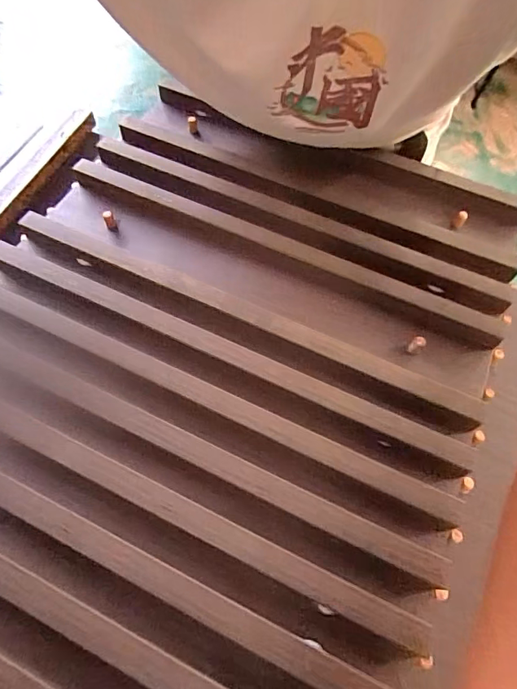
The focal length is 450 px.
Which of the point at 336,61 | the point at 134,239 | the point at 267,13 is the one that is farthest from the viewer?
the point at 134,239

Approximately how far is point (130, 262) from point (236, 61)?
8.12 inches

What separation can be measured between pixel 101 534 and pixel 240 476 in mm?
99

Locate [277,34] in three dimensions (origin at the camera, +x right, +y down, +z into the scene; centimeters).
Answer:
(1.0, -15.9, 22.9)

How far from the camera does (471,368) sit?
15.24 inches

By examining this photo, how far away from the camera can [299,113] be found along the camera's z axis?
28.3 centimetres

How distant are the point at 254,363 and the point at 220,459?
3.23 inches

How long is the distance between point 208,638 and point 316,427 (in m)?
0.158

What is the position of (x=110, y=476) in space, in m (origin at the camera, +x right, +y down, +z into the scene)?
(-0.101, 0.091, 0.307)

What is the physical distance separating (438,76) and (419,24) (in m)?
0.037

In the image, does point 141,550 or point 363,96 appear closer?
point 363,96

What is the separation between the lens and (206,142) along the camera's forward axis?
50.3 cm

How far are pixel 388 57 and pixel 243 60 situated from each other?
0.078m

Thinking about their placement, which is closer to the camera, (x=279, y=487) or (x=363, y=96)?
(x=363, y=96)

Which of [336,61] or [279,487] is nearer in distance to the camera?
[336,61]

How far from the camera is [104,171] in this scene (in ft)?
1.496

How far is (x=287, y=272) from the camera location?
1.373 feet

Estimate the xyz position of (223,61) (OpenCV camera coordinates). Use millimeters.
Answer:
(-19, -159, 250)

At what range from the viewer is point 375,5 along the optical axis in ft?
0.709

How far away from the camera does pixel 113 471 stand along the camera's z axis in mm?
309

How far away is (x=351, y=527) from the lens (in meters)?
0.304

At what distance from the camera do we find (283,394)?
355 millimetres

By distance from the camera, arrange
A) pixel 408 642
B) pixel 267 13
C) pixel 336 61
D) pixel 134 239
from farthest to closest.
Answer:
1. pixel 134 239
2. pixel 408 642
3. pixel 336 61
4. pixel 267 13
